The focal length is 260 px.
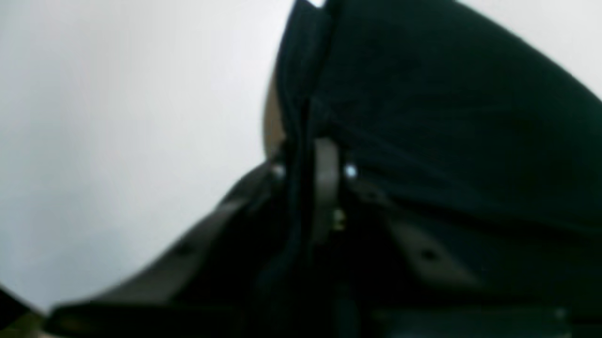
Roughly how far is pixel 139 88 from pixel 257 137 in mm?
50

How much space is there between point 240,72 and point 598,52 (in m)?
0.174

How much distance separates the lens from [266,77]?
10.7 centimetres

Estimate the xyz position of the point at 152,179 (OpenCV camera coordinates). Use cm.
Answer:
(-6.2, 0.3, 10.3)

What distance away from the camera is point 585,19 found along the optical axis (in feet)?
0.399

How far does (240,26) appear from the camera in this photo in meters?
0.105

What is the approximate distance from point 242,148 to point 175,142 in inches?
1.06

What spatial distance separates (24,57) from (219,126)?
7.7cm

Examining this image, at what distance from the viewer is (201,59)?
103 mm

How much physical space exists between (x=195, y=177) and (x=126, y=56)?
0.176 feet

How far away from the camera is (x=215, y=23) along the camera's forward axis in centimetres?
10.3

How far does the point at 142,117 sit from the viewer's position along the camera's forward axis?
10.1cm

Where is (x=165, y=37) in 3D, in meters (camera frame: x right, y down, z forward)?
(-0.056, -0.053, 0.100)

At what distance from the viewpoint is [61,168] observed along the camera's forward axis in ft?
0.323

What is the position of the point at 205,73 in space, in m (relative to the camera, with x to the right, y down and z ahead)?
(-0.041, -0.040, 0.103)

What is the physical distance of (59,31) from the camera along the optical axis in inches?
3.77

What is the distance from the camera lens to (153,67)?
0.100 meters

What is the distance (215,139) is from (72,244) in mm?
70
